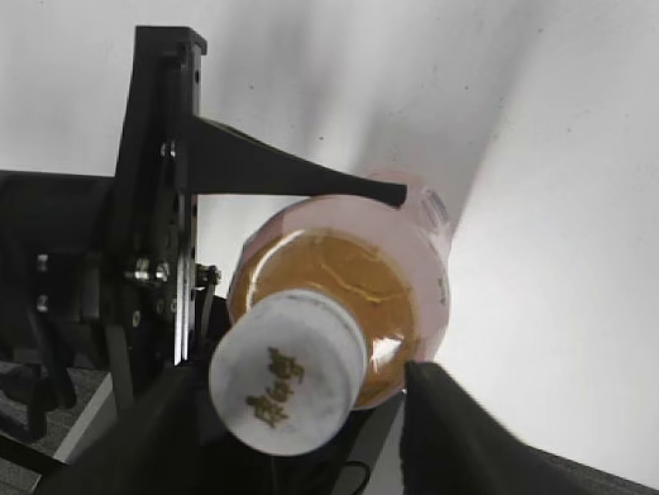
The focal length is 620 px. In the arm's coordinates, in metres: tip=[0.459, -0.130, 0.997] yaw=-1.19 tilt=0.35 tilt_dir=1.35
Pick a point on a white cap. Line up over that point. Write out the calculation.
White cap: at (286, 370)
Where the gripper would land: (301, 410)
Error right in the picture: about -0.002 m
Error up in the picture: about 0.008 m
Picture right, in the arm's axes = (cos(yaw), sin(yaw)) = (cos(-1.19), sin(-1.19)) = (0.372, -0.928)
Picture up, in the arm's axes = (-sin(yaw), cos(yaw)) = (0.928, 0.372)
Move = error right * picture right + error up * picture up = -0.002 * (0.372, -0.928) + 0.008 * (0.928, 0.372) = (0.007, 0.005) m
Goal = tip + move = (0.459, -0.130) + (0.007, 0.005) = (0.466, -0.125) m
Length of the move = sqrt(0.007^2 + 0.005^2) = 0.009 m
Lined up already (within 0.02 m)? 0.009 < 0.02, so yes
